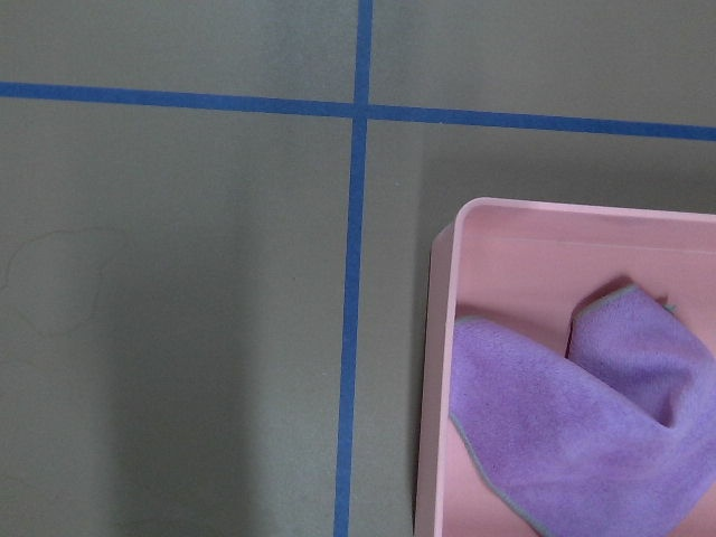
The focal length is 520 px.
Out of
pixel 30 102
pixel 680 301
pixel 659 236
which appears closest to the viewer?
pixel 659 236

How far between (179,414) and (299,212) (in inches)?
6.26

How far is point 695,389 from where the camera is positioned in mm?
300

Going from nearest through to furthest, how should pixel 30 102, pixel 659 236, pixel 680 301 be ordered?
pixel 659 236
pixel 30 102
pixel 680 301

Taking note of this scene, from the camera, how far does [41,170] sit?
0.343m

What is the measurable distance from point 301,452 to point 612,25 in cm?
37.3

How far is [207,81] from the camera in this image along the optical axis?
0.350 m

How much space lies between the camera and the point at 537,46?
366 mm

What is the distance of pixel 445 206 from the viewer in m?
0.361

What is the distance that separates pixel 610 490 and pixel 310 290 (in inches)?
9.58

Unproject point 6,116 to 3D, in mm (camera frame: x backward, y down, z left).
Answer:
(-342, -100, 235)

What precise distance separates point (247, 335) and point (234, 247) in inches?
2.36

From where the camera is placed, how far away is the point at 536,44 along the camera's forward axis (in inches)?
14.40

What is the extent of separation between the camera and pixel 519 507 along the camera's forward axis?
355 mm

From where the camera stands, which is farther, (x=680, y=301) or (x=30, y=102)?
(x=680, y=301)

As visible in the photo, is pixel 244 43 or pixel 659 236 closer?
pixel 659 236

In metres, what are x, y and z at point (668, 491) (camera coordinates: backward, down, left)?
(-0.347, 0.152, -0.208)

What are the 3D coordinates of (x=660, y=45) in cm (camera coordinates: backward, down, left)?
(-37.1, -16.0, -21.7)

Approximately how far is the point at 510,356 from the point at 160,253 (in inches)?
9.39

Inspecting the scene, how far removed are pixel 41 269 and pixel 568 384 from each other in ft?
1.129

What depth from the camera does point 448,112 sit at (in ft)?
1.185

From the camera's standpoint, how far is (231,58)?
35.2 centimetres
